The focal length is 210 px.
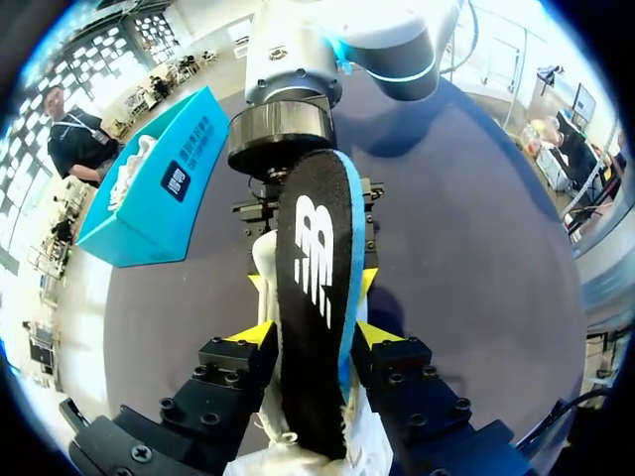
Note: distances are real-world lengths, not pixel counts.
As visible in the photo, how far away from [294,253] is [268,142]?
0.060m

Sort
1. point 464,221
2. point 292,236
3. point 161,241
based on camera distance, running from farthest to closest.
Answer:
1. point 161,241
2. point 464,221
3. point 292,236

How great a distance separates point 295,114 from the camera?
0.321ft

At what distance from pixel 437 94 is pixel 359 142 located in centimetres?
30.3

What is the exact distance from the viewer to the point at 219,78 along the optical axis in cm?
339.6

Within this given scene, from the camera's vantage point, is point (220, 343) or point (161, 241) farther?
point (161, 241)

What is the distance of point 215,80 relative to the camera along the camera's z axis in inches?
134.65

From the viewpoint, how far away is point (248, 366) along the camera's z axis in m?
0.072

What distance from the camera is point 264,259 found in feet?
0.431

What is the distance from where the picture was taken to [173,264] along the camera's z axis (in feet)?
0.959

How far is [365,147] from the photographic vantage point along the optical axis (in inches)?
11.97

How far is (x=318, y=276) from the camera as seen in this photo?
0.302ft

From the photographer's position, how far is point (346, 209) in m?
0.078

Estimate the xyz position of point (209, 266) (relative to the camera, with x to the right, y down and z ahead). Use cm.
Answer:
(-15.1, 3.3, 27.1)

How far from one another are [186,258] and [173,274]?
0.037m

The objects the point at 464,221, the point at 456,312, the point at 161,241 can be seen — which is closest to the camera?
the point at 456,312

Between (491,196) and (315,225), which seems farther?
(491,196)

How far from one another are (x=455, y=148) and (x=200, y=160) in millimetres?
460

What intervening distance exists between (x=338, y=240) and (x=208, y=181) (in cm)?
37.1

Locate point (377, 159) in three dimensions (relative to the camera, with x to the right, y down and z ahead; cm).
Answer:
(9.2, -12.6, 28.8)

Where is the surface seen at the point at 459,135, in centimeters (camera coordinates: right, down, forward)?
(26.4, -19.8, 28.1)

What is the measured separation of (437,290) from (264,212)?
0.629ft

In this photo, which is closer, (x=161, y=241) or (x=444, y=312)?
(x=444, y=312)
